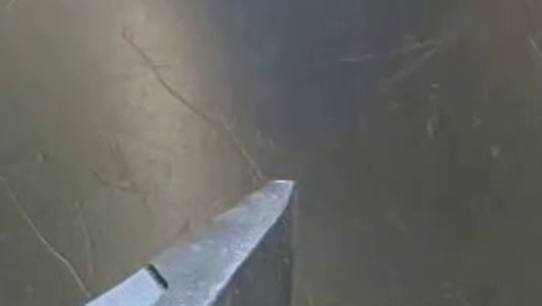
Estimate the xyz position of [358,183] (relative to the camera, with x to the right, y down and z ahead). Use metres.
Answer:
(0.025, 0.008, 0.193)

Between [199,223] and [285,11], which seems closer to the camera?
[199,223]

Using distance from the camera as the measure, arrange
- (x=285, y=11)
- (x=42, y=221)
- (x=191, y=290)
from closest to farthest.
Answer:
(x=191, y=290) < (x=42, y=221) < (x=285, y=11)

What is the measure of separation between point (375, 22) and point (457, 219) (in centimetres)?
8.0

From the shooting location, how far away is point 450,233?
0.180 metres

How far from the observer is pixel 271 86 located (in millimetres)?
218

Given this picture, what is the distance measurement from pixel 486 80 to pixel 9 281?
0.480 feet

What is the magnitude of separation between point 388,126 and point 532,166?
44mm

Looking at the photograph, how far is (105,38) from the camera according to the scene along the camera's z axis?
0.782 ft

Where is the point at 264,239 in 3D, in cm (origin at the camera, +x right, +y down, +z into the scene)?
(0.0, 1.0, 8.5)

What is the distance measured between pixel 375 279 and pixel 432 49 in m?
0.084

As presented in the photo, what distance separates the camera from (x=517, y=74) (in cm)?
20.9

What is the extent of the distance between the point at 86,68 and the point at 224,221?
0.153 metres

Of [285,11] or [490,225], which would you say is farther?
[285,11]

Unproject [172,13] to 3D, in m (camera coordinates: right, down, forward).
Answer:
(-0.033, -0.048, 0.242)

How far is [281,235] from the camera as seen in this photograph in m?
0.093

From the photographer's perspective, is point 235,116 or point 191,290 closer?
point 191,290

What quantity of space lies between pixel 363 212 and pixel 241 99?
5.6 cm

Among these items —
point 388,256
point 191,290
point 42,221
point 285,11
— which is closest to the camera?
point 191,290

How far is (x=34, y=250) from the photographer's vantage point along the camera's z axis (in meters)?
0.194

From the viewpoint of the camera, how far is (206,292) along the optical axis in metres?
0.072

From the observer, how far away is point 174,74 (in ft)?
0.739

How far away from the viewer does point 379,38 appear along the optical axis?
8.86 inches
